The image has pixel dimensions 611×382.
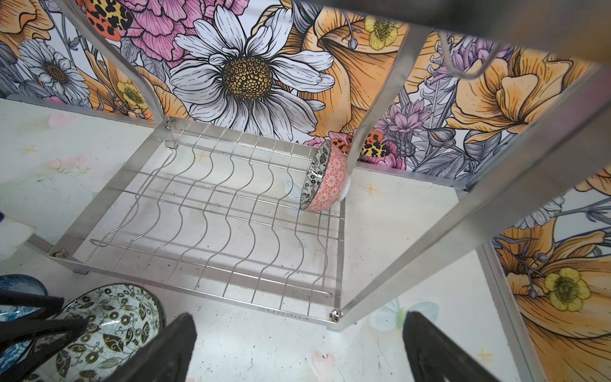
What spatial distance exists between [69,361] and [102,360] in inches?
1.14

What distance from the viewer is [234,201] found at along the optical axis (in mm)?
408

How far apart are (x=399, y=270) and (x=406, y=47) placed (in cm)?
20.6

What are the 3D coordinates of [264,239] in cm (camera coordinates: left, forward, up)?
(6.0, 37.2, -6.1)

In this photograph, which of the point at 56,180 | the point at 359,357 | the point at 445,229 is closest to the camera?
the point at 445,229

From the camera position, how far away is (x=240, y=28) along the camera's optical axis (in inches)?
14.29

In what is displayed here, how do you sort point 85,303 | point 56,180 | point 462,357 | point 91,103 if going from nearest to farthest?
point 462,357 < point 85,303 < point 56,180 < point 91,103

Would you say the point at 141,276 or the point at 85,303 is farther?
the point at 141,276

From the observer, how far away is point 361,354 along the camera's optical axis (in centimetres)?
29.8

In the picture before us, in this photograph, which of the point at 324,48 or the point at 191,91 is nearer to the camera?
the point at 324,48

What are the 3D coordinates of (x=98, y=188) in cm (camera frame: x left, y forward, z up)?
(37.3, 39.6, 2.4)

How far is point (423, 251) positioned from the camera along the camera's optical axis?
4.74 inches

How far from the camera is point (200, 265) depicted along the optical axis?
0.33 meters

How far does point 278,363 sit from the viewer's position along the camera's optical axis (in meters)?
0.28

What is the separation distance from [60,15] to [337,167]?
22.28 inches

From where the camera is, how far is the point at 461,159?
0.50m

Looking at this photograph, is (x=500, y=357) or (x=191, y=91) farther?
(x=191, y=91)

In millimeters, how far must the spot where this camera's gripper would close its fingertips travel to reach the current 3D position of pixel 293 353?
241

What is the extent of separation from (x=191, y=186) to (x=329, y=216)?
0.27 meters

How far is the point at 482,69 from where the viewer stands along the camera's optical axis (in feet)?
1.07

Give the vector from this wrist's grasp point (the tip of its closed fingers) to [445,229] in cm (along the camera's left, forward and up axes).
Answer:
(-7.4, 1.2, 3.8)

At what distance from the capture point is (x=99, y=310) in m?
0.26

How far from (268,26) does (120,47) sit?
0.30 metres

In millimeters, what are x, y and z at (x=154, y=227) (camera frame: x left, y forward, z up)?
(246, 365, -39)

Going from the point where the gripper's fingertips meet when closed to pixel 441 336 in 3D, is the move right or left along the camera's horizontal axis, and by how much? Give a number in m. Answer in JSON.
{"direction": "right", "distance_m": 0.049}

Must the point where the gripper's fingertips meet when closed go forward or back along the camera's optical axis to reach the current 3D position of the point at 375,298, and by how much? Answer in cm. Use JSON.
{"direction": "forward", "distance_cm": 9.0}

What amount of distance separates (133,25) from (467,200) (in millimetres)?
556
